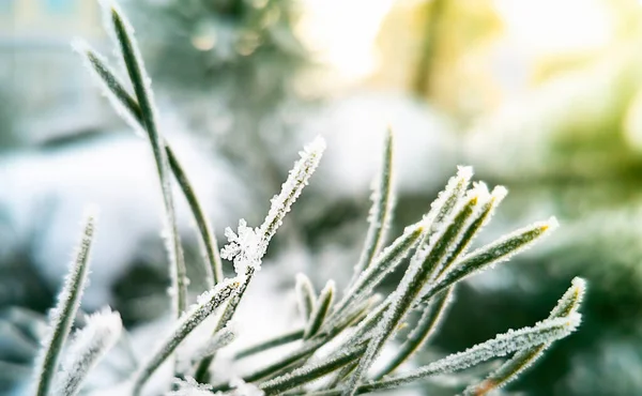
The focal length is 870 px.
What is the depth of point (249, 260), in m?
0.08
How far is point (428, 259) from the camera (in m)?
0.08
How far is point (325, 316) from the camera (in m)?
0.10
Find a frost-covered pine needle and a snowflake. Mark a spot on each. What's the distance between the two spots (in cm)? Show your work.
Frost-covered pine needle: at (174, 165), depth ≈ 10.1 cm
Snowflake: at (244, 247), depth ≈ 8.2 cm
Difference across the image ≈ 1.3 cm
Depth difference = 10.1 − 8.2 = 1.9 cm
Distance = √(difference across the image² + depth difference²) = √(1.3² + 1.9²) = 2.3 cm
